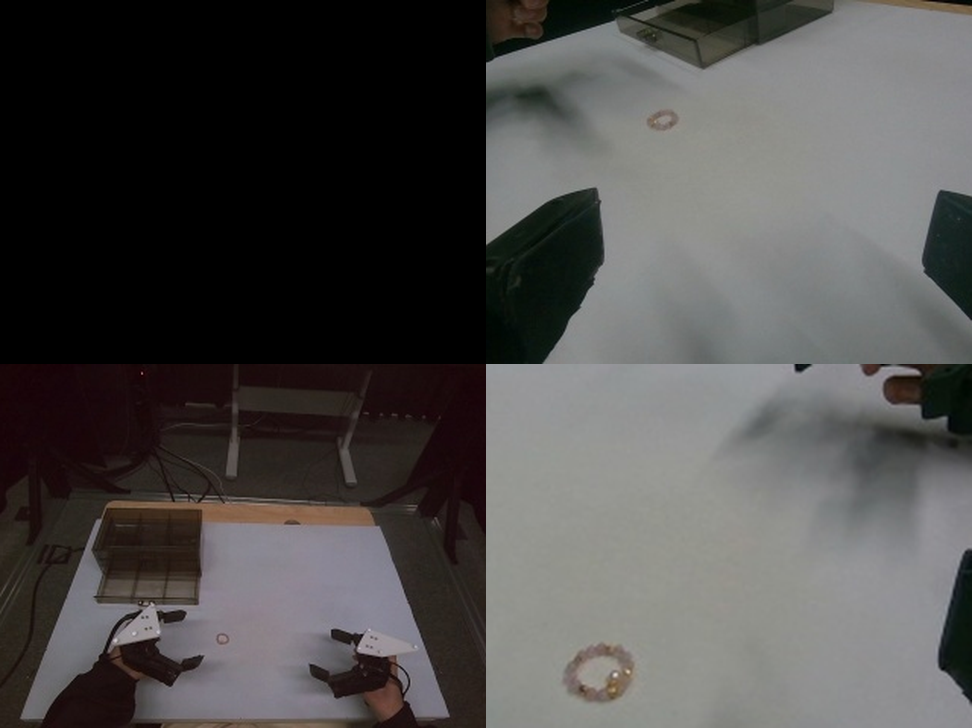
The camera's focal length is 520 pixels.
the spot at pixel [609, 422] z distance from camera: 36 centimeters
distance the spot at pixel [637, 544] to the spot at pixel [609, 422]: 13 centimeters
lens-to-spot at pixel [793, 393] distance: 44 centimeters
camera proximity the spot at pixel [637, 544] vs the spot at pixel [733, 389]: the spot at pixel [637, 544]
point-to-point distance the spot at pixel [494, 547]–the spot at pixel [578, 382]: 20 centimeters
depth reading for the spot at pixel [494, 547]: 25 centimeters
